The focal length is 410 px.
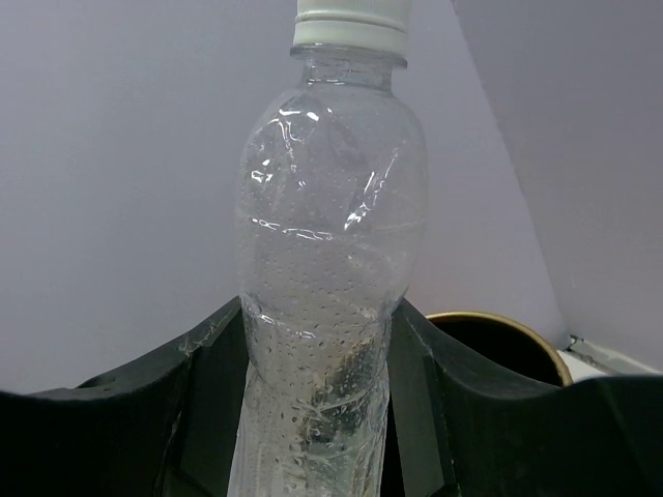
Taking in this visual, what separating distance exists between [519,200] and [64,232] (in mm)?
560

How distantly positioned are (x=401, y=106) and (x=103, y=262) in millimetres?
377

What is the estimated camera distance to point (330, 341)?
0.404 ft

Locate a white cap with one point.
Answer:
(348, 26)

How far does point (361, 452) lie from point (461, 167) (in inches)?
18.58

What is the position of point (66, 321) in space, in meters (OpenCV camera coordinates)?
(-0.272, 0.071, 0.413)

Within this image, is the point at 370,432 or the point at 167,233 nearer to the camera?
the point at 370,432

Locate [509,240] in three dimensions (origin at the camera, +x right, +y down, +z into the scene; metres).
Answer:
(0.252, -0.016, 0.585)

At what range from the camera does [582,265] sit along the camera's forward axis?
1.801 feet

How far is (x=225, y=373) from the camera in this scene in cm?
11.2

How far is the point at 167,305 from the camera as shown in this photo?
0.449 m

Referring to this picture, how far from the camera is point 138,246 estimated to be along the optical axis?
424 millimetres

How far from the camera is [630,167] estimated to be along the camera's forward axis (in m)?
0.417

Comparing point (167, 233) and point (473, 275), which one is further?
point (473, 275)

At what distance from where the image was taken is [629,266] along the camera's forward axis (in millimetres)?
482

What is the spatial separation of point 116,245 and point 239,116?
0.185m

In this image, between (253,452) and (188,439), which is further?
(253,452)

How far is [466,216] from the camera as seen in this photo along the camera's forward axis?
0.556 m
